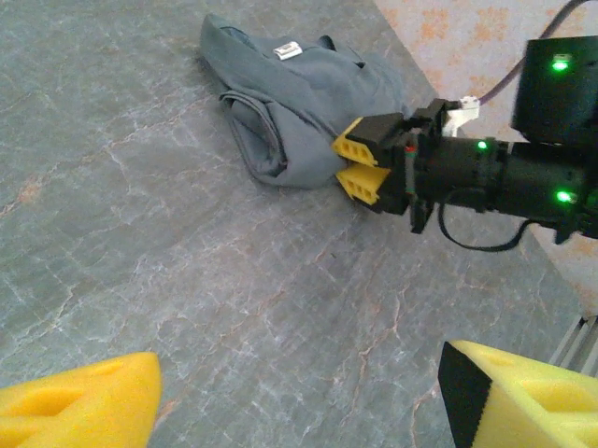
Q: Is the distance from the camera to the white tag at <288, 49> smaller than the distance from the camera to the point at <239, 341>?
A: Nope.
